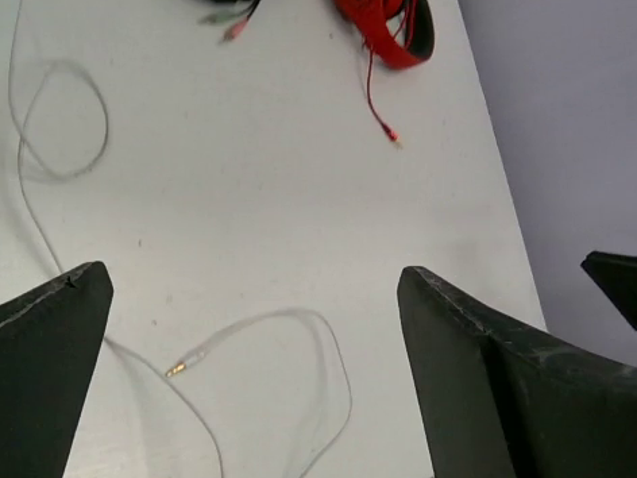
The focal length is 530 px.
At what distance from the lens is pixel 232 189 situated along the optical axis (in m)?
0.425

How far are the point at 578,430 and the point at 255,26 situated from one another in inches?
19.11

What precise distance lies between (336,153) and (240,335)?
0.224m

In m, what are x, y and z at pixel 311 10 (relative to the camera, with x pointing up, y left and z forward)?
(0.246, 0.008, 0.560)

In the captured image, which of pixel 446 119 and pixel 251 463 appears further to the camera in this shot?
pixel 446 119

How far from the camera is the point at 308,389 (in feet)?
1.442

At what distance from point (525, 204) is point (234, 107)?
643 mm

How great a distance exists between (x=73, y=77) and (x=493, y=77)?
0.794 meters

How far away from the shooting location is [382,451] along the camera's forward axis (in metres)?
0.491

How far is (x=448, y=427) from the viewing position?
0.366 ft

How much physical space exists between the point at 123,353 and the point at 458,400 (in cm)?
27.2

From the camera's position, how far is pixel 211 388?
371mm

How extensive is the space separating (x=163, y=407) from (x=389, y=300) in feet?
0.891

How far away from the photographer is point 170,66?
40.3cm

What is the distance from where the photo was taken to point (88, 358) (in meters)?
0.134

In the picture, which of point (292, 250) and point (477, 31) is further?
point (477, 31)

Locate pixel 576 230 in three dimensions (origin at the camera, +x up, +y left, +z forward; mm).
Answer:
(15, -410, 879)

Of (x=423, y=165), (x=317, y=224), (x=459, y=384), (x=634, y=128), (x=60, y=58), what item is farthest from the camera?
(x=634, y=128)

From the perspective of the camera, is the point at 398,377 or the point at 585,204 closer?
the point at 398,377

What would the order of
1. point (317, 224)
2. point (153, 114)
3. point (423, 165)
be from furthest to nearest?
point (423, 165), point (317, 224), point (153, 114)

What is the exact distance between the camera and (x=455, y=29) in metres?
0.834

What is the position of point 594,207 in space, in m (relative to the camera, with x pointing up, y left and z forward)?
(0.050, -0.428, 0.860)

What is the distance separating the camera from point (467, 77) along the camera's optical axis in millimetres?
825
